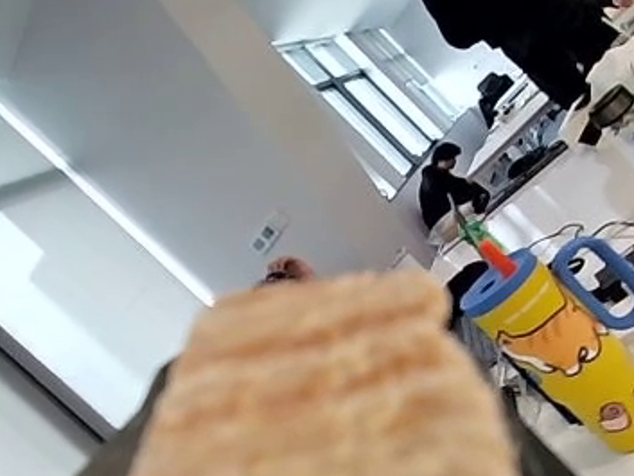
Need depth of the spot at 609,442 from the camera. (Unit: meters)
0.505 metres

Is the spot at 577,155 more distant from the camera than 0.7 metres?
Yes

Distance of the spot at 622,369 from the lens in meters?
0.488 metres

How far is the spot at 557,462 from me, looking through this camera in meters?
0.067 metres

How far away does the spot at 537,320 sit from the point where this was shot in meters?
0.483 metres

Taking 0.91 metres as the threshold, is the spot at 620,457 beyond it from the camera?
No

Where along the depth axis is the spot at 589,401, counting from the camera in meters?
0.492 metres

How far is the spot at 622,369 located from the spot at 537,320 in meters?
0.092 metres

